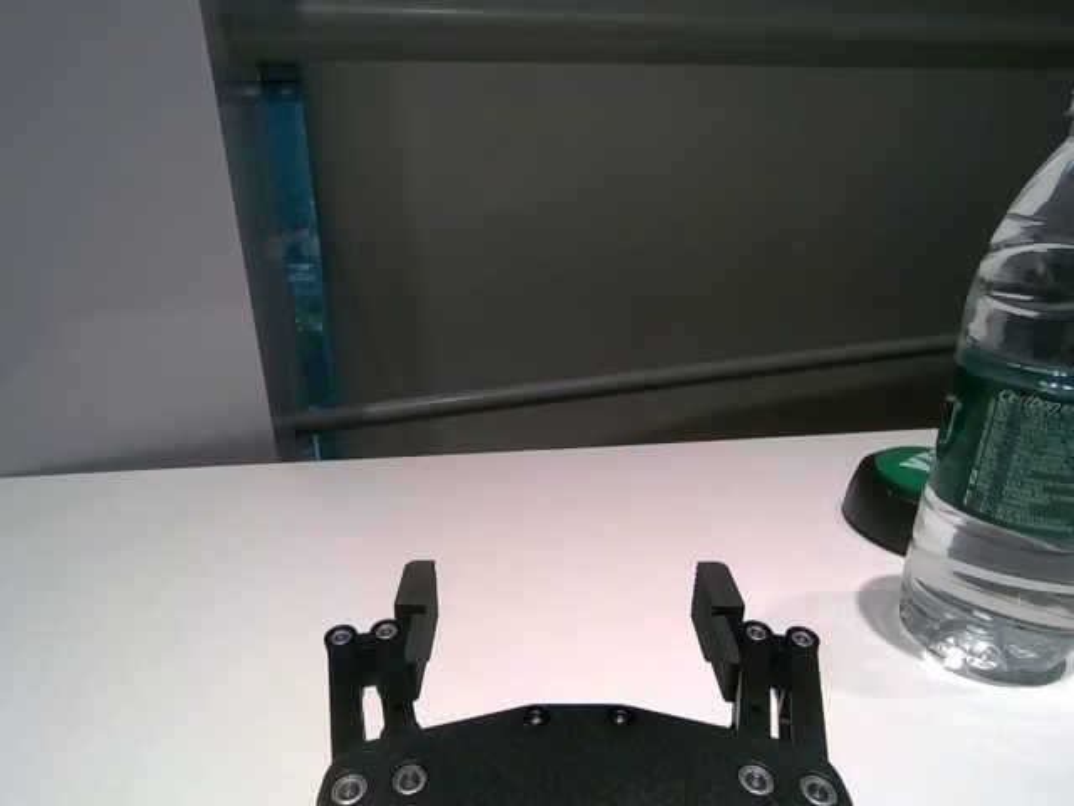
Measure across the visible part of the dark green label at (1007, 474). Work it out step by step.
Real span: about 5.0 cm
Edge pixels: (994, 523), (1032, 390)
Apparent span = sqrt((1032 - 994)^2 + (523 - 390)^2) = 138 px
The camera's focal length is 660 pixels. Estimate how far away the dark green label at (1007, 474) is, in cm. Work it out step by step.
Depth = focal length * real span / apparent span = 660 * 5.0 / 138 = 23.9 cm
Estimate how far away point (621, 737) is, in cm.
10.0
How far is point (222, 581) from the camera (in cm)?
32.6
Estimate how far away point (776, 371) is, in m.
0.828
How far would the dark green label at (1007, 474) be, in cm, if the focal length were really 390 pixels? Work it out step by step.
Depth = focal length * real span / apparent span = 390 * 5.0 / 138 = 14.1 cm
